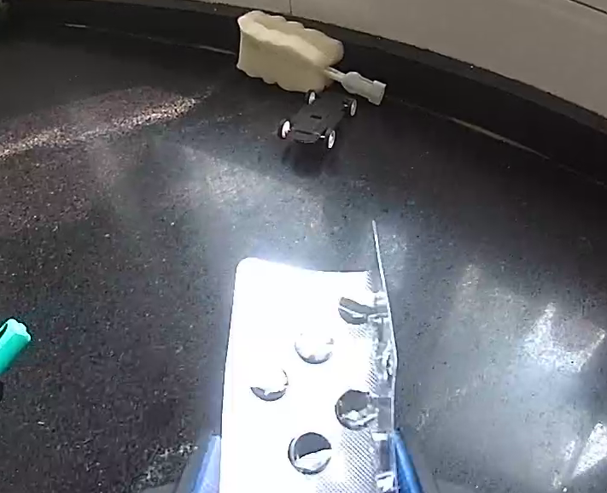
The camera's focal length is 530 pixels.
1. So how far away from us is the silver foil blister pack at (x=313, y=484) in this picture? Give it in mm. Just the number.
119
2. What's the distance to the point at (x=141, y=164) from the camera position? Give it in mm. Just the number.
358
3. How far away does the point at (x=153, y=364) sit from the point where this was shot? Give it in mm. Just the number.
258
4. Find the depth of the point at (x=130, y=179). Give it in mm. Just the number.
348
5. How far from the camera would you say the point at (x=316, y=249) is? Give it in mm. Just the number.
297
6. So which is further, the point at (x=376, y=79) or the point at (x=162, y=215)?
point at (x=376, y=79)
